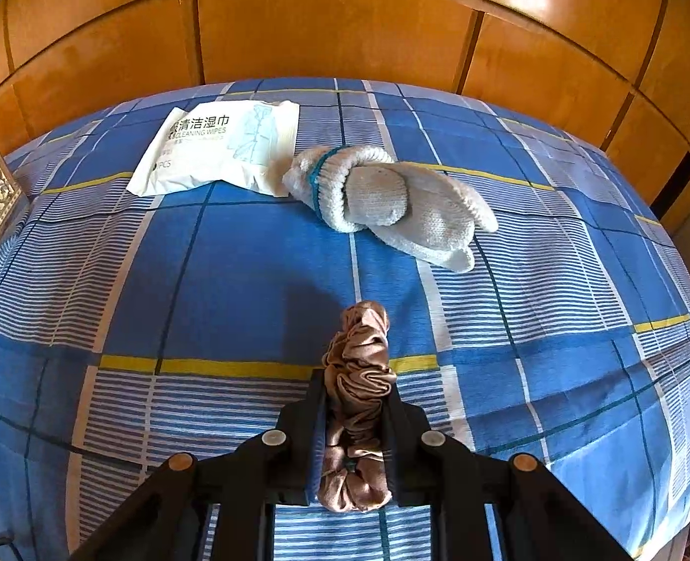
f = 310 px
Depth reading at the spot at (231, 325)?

The spot at (231, 325) is at a depth of 13.4 cm.

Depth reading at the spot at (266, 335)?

The spot at (266, 335) is at a depth of 13.2 cm.

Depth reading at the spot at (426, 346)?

The spot at (426, 346) is at a depth of 13.6 cm.

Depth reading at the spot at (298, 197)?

The spot at (298, 197) is at a depth of 17.3 cm.

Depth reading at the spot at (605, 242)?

The spot at (605, 242) is at a depth of 20.9 cm.

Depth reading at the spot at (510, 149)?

The spot at (510, 149) is at a depth of 27.6 cm.

